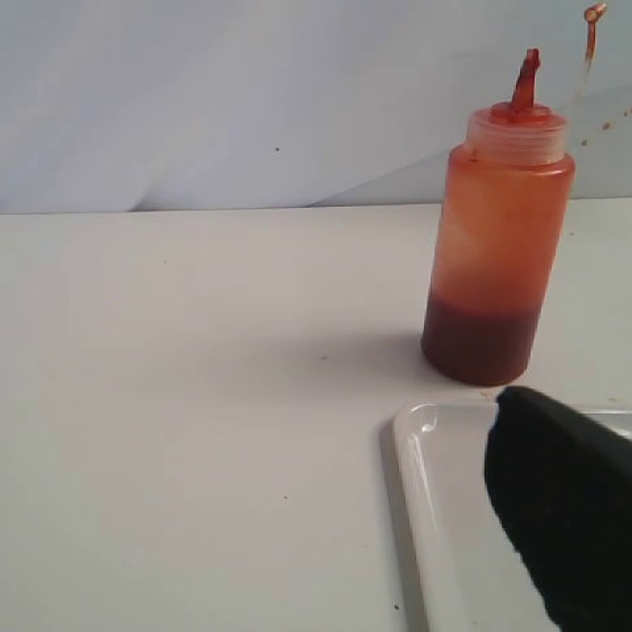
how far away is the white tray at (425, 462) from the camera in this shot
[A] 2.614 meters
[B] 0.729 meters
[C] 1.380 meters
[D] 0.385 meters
D

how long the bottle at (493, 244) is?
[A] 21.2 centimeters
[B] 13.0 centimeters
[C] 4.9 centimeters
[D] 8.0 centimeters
A

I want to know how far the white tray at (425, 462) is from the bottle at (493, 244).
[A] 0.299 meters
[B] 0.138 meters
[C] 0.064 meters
B

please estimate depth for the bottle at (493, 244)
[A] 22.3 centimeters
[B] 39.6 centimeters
B

